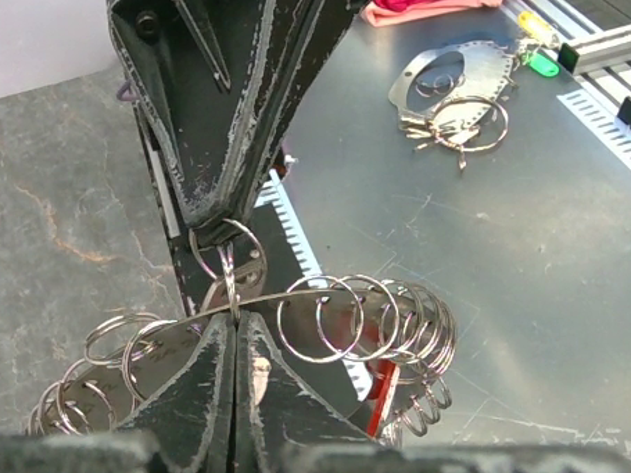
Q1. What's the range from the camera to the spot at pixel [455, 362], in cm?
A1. 50.6

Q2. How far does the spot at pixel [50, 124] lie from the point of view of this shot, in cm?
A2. 73.1

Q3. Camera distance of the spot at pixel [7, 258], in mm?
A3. 587

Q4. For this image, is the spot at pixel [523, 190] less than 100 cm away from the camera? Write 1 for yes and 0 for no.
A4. 1

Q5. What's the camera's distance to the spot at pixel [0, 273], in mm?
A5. 575

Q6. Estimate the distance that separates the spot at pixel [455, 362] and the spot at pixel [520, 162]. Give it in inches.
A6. 10.0

